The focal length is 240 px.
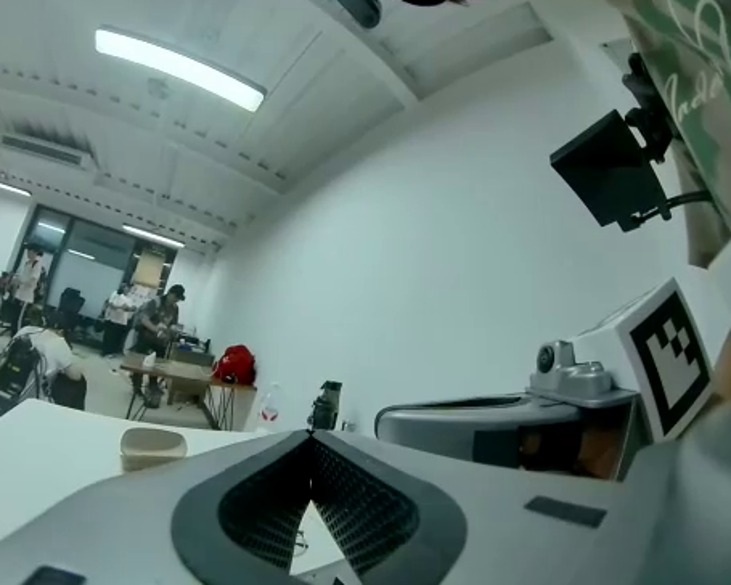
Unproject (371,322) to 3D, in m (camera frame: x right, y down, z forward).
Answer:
(0.033, 0.140, 1.159)

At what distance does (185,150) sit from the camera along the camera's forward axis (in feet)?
5.936

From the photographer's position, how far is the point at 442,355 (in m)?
0.885

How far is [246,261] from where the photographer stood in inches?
109.35

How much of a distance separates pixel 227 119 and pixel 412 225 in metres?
2.001

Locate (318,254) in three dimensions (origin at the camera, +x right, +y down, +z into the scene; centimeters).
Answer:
(-31.8, -26.8, 166.9)

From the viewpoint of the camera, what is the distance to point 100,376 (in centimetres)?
189.7

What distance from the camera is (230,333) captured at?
241.0 cm

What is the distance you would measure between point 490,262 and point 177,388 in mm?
3445

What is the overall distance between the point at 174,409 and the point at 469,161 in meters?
3.519

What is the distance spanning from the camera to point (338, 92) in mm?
1577

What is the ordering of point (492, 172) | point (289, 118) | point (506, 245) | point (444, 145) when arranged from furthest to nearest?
point (289, 118) → point (444, 145) → point (492, 172) → point (506, 245)

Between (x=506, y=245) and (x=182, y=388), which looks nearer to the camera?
(x=506, y=245)

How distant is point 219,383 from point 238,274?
1.784 meters

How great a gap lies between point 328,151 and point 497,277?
199.2 cm

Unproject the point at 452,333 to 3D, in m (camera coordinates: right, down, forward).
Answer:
(0.321, 0.145, 0.890)

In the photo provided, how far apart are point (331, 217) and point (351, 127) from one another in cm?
88.3

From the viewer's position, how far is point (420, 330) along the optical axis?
38.60 inches

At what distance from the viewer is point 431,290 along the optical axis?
101.0 cm

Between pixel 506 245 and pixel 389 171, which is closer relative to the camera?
pixel 506 245

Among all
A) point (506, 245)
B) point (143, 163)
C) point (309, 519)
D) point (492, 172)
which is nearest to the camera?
point (309, 519)

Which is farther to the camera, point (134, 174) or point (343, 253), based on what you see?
point (134, 174)

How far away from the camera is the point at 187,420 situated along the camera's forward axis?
1984mm
